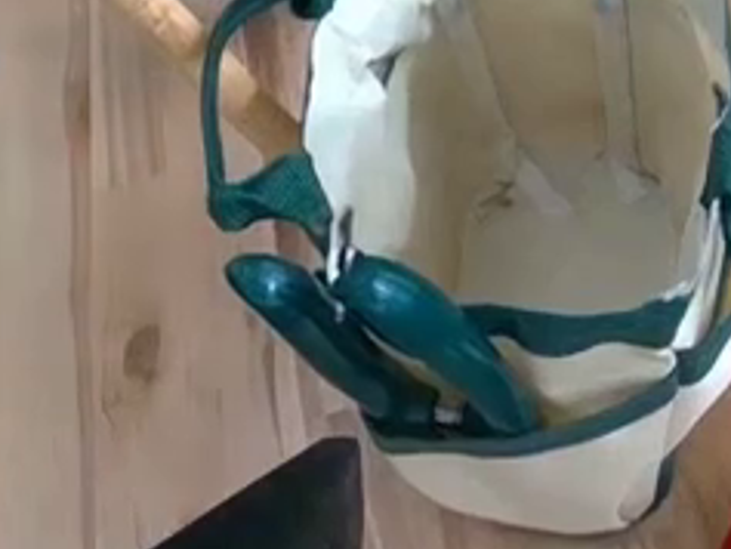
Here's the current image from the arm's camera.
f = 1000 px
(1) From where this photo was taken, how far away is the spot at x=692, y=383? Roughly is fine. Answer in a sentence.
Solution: In this image, the depth of the spot at x=692, y=383 is roughly 0.27m.
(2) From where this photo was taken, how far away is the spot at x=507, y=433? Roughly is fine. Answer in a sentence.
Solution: In this image, the depth of the spot at x=507, y=433 is roughly 0.26m.
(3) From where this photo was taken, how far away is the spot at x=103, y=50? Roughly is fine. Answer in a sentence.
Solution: In this image, the depth of the spot at x=103, y=50 is roughly 0.59m.
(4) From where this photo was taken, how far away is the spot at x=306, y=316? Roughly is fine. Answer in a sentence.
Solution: In this image, the depth of the spot at x=306, y=316 is roughly 0.24m.
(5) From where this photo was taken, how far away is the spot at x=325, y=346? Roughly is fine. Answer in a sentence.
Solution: In this image, the depth of the spot at x=325, y=346 is roughly 0.25m.
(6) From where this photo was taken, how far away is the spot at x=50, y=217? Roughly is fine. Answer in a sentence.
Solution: In this image, the depth of the spot at x=50, y=217 is roughly 0.52m.
